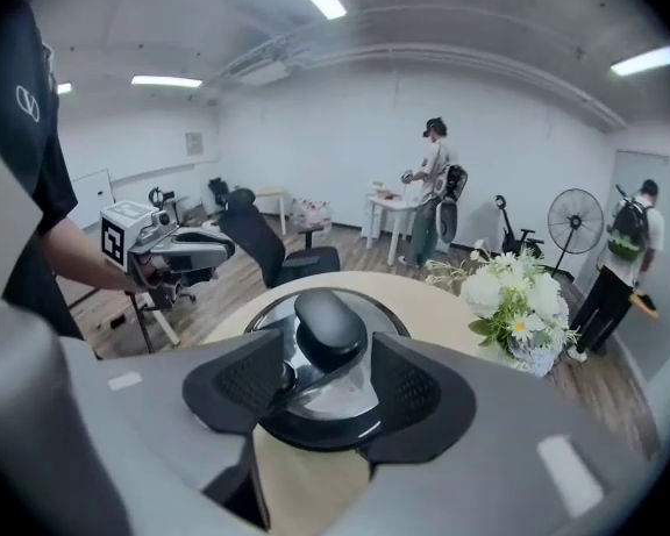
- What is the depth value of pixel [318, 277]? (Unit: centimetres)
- I'd estimate 77.3 cm.
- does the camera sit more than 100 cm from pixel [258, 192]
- Yes.
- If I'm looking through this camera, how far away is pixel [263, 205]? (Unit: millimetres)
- I'd say 3959 mm.
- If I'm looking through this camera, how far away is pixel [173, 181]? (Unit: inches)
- The camera is 114.9 in from pixel [173, 181].
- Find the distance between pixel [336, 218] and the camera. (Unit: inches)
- 128.4 in.
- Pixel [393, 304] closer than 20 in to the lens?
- No.
